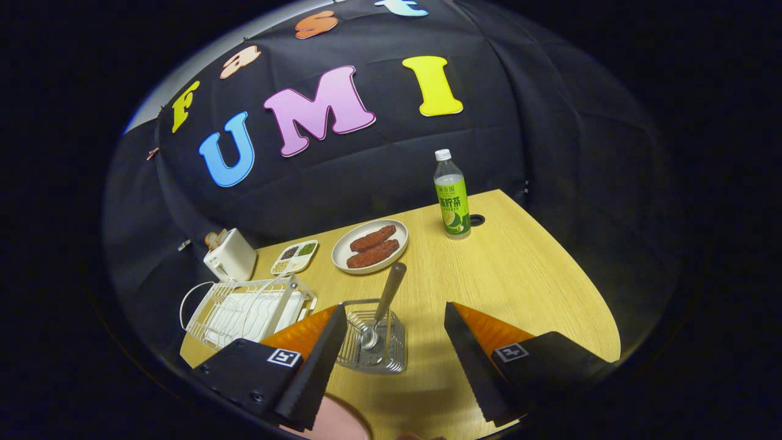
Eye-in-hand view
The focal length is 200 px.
Prompt: Within the frame, could more equal-width items be lined up side by side to the right of the white toaster at x=230, y=255 than to its left?
Response: Yes.

Prompt: With y measured upward from the image's bottom edge, which of the green-labelled bottle at x=452, y=195 or the metal spoon at x=389, y=292 comes first when sorting by y ascending?
Response: The metal spoon.

Prompt: With only the camera's flash lighting them and equally reflective surfaces, which should I tell someone will look brighter, the metal spoon at x=389, y=292 or the white toaster at x=230, y=255?
Response: The metal spoon.

Prompt: If you ran a tape measure from the lens to each object, which of the white toaster at x=230, y=255 or the metal spoon at x=389, y=292 would give the larger reading?
Response: The white toaster.

Prompt: To grab the white toaster at x=230, y=255 from the side while staying clear of the metal spoon at x=389, y=292, approach from its right or left side, camera's view?
Response: Left.

